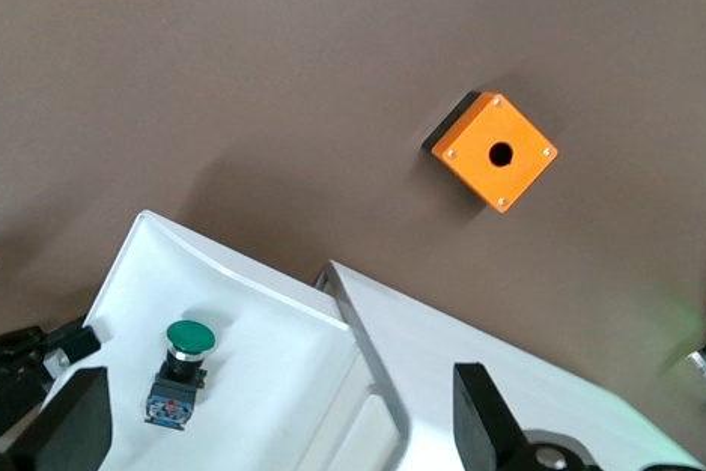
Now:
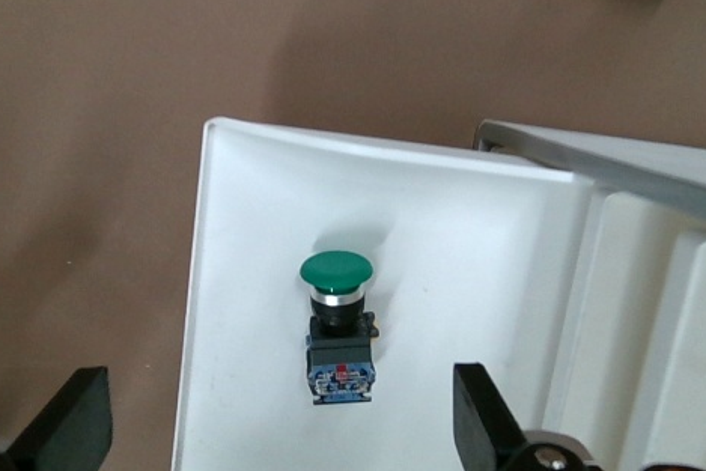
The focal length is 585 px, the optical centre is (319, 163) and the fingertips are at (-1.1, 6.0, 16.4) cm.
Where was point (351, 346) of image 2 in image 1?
[183, 390]
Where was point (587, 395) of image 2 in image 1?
[314, 467]
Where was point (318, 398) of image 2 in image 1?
[149, 417]
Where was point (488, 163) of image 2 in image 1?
[302, 304]
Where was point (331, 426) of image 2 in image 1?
[151, 440]
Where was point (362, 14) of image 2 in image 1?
[272, 161]
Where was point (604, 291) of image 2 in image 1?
[343, 404]
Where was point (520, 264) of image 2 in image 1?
[312, 368]
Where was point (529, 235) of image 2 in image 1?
[324, 351]
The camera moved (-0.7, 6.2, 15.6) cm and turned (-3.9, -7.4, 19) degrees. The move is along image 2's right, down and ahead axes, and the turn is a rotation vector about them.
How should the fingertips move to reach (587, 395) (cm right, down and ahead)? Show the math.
Same point in image 1: (314, 467)
Lens distortion: small
With the camera's turn undone = (314, 467) rotated by (3.9, 7.4, -19) degrees = (479, 397)
Disparity in x = 479 - 587 = -108 px
Pixels from centre = 479 - 319 = 160 px
Depth = (focal length × move right - pixels from centre × move ahead) / disparity = (585 × (-0.7) - 160 × 15.6) / (-108) = (-409.5 - 2496) / (-108) = -2905.5 / (-108) = 26.9 cm
Right of the camera ≈ 12.5 cm
Down from the camera ≈ 10.8 cm
From the fingertips = (right, down, depth) - fingertips = (12.5, 10.8, 26.9) - (-1.1, 6.0, 16.4) = (13.6, 4.8, 10.5) cm
Would the fingertips close on that exact spot? no
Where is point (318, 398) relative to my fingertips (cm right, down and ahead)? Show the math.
Same point in image 1: (149, 417)
Lens distortion: small
With the camera's turn undone = (149, 417) rotated by (3.9, 7.4, -19) degrees = (311, 394)
Disparity in x = 311 - 318 = -7 px, too small to triangulate
Depth ≈ 30.5 cm
Right of the camera = (x - centre x) × depth / focal length = (318 - 319) × 30.5 / 585 = -0.1 cm
Down from the camera = (y - centre y) × depth / focal length = (398 - 163) × 30.5 / 585 = 12.3 cm
From the fingertips = (right, down, depth) - fingertips = (-0.1, 12.3, 30.5) - (-1.1, 6.0, 16.4) = (1.0, 6.3, 14.1) cm
Would the fingertips close on that exact spot? no
